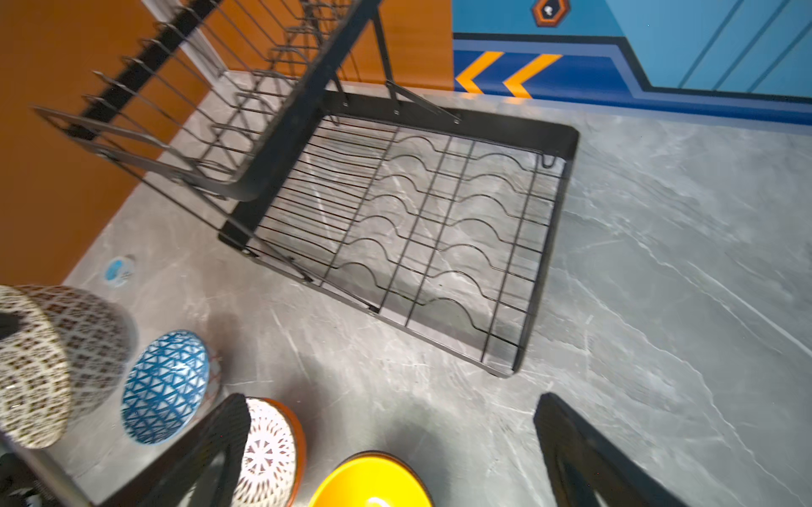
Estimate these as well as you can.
Is the yellow bowl at (373, 479) down or up from the rack at (396, 199) as it appears in the image? Answer: down
hey, quick one: if someone slid the yellow bowl at (373, 479) over to the rack at (396, 199), would it be getting closer to the camera or farther from it? Answer: farther
To line up with the yellow bowl at (373, 479), does the gripper go right or left? Answer: left
